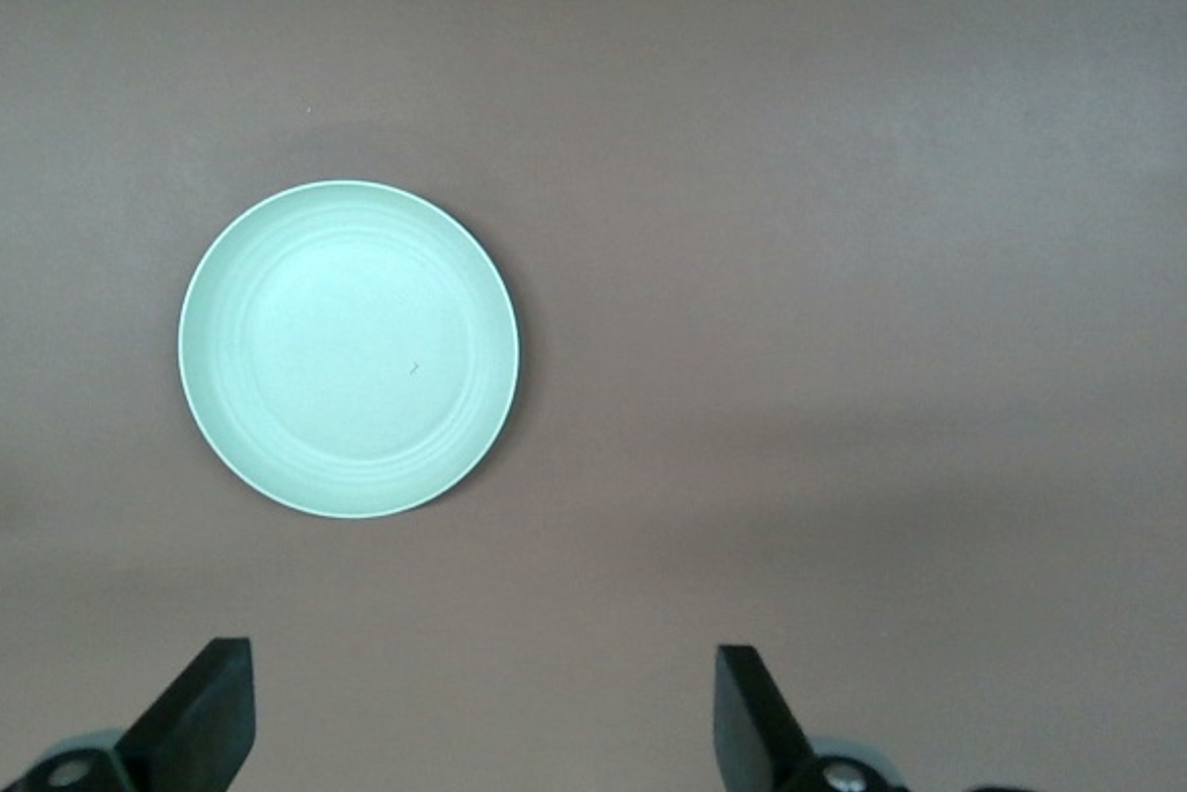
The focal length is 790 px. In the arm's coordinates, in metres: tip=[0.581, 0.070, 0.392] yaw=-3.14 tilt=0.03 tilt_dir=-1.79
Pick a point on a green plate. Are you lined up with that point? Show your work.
Green plate: pixel (350, 346)
Where the gripper would land: (518, 409)
Gap right in the image ≈ -0.116 m
Gap up in the image ≈ 0.046 m
Image right, in the arm's axes = (cos(yaw), sin(yaw)) = (cos(-3.14), sin(-3.14)) = (-1.000, -0.002)
Image up, in the arm's axes = (-sin(yaw), cos(yaw)) = (0.002, -1.000)
Move = gap right · image right + gap up · image up = -0.116 · (-1.000, -0.002) + 0.046 · (0.002, -1.000) = (0.116, -0.046) m
Goal = tip + move = (0.581, 0.070) + (0.116, -0.046) = (0.697, 0.024) m
Distance to move = √(0.116² + (-0.046)²) = 0.125 m
Lined up (within 0.02 m)? 0.125 ≥ 0.02, so no
